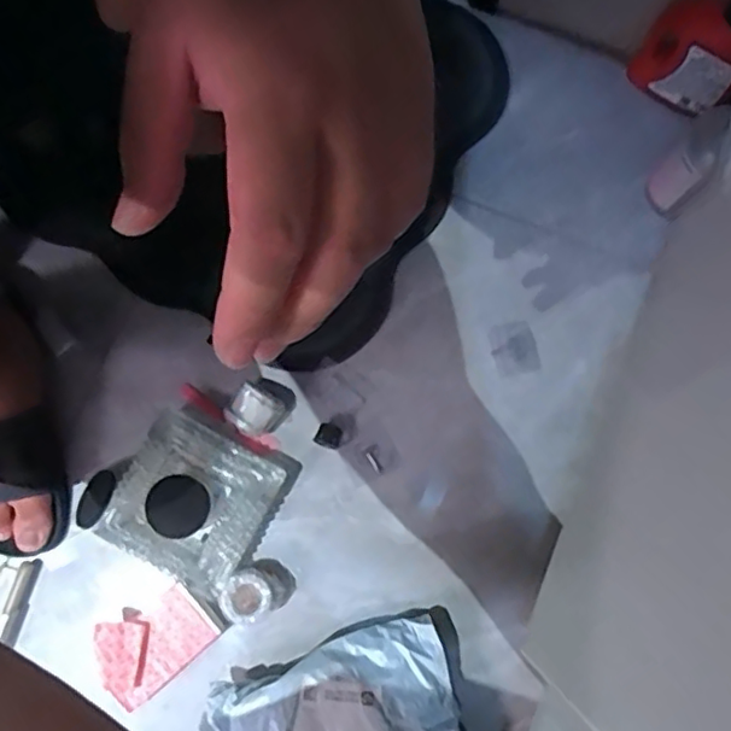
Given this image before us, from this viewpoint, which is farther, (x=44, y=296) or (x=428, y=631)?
(x=44, y=296)

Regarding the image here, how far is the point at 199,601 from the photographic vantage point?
2.254ft

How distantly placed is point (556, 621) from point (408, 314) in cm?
45.0

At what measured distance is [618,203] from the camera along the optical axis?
2.614 ft

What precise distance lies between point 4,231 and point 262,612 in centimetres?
49.8

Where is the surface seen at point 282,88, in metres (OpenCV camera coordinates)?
(-0.024, -0.080, 0.195)

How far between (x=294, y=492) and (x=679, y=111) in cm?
63.5

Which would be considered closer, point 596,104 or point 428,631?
point 428,631

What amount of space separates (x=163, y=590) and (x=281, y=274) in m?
0.570

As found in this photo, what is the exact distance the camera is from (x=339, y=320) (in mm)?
795

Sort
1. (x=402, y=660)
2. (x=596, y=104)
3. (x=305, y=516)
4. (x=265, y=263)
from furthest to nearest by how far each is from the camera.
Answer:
1. (x=596, y=104)
2. (x=305, y=516)
3. (x=402, y=660)
4. (x=265, y=263)

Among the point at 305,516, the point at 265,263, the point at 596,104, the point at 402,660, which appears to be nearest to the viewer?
the point at 265,263

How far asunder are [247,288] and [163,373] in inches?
22.67

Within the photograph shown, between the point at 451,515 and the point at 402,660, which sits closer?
the point at 402,660

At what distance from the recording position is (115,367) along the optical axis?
74.4 centimetres

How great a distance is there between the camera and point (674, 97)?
31.27 inches

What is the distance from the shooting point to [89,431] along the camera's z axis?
0.723 meters

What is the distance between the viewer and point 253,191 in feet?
0.660

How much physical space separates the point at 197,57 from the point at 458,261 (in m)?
0.590

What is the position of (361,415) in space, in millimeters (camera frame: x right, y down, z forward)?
(-5, 55, 747)

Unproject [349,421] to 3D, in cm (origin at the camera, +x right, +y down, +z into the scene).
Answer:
(-1.8, 6.1, 73.8)

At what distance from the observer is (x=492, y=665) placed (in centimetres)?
69.9

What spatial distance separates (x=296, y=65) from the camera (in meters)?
0.195
